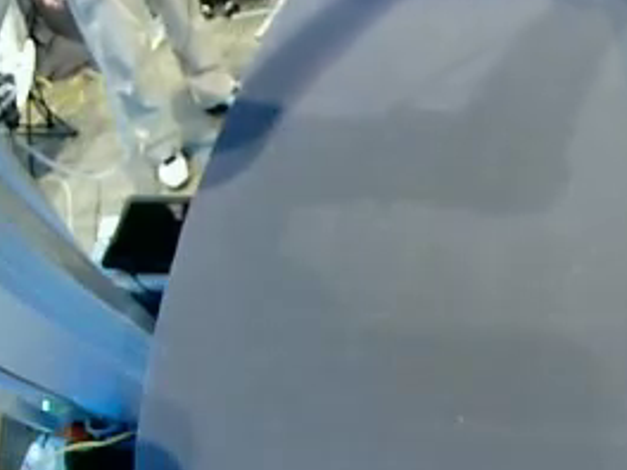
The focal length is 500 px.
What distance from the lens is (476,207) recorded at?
46.6 cm

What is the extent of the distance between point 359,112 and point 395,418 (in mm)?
352

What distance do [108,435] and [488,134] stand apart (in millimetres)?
864

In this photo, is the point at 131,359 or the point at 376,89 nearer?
the point at 376,89

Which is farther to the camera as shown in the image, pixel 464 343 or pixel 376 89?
pixel 376 89

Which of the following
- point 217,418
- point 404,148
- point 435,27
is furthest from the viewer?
point 435,27

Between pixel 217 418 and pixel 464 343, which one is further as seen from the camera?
pixel 217 418

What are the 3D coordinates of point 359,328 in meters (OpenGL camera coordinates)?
(0.040, -0.082, -0.434)

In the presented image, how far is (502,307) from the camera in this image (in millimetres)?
405

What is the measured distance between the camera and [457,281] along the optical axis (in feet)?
1.414

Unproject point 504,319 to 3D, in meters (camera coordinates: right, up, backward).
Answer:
(0.162, -0.071, -0.399)

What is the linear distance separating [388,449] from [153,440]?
23.3 cm

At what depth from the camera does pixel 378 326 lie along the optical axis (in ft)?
1.411

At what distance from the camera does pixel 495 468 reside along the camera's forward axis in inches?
13.26

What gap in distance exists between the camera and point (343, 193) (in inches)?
20.47

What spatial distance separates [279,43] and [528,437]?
62.0 centimetres

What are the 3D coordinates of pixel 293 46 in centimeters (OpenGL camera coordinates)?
(-4.7, 27.1, -69.7)

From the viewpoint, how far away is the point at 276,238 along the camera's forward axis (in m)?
0.514

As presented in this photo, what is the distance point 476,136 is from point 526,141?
54mm

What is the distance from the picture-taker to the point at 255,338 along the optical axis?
46.2cm

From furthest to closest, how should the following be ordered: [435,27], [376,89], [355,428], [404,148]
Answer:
1. [435,27]
2. [376,89]
3. [404,148]
4. [355,428]

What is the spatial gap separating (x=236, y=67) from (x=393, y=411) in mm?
1916

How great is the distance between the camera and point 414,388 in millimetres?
392
